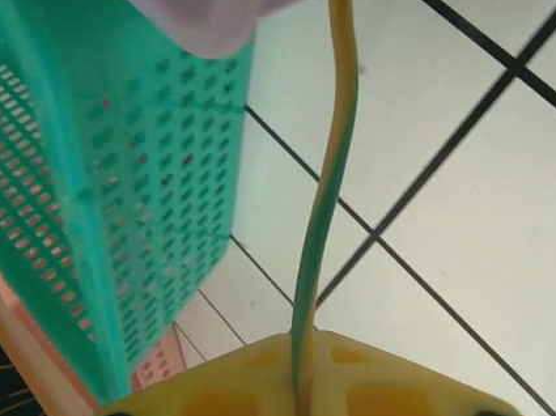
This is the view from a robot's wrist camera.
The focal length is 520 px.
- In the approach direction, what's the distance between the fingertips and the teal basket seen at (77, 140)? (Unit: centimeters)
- roughly 5 cm
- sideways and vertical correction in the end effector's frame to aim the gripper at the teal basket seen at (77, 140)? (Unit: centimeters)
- left 5 cm, then up 2 cm
